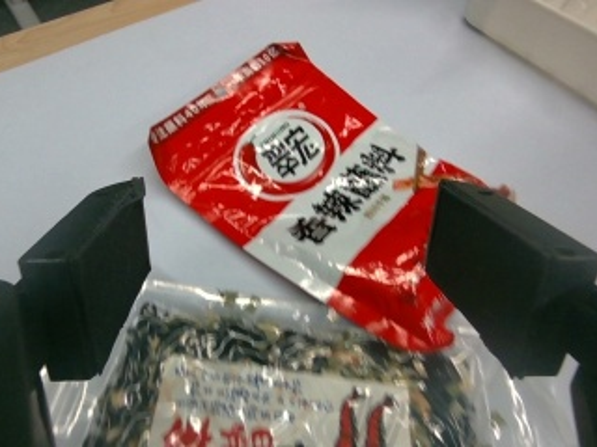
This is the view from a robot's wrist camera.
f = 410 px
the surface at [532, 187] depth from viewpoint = 30 centimetres
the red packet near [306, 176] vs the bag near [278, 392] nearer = the bag
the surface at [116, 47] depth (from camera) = 33 centimetres
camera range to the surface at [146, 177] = 26 centimetres
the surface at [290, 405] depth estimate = 19 centimetres
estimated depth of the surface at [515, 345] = 8 centimetres
